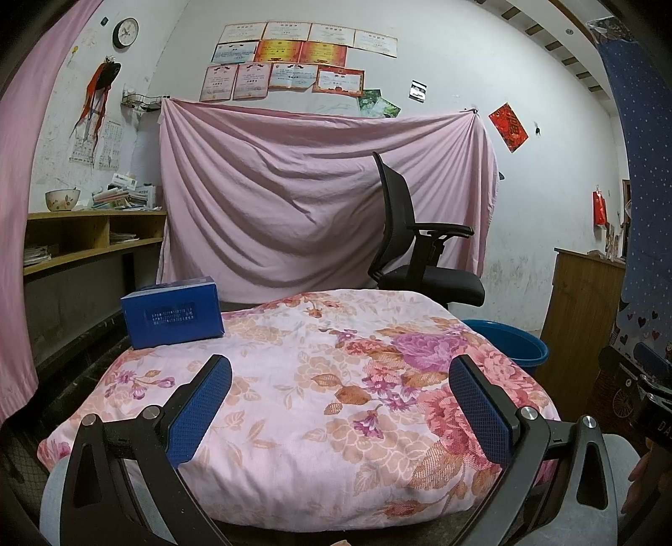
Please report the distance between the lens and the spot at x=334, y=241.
1282 mm
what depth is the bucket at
599 mm
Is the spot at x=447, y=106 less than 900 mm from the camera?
Nope
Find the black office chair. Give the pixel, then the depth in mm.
x=420, y=252, 827 mm
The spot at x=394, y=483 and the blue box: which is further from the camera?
The blue box
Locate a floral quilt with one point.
x=319, y=379
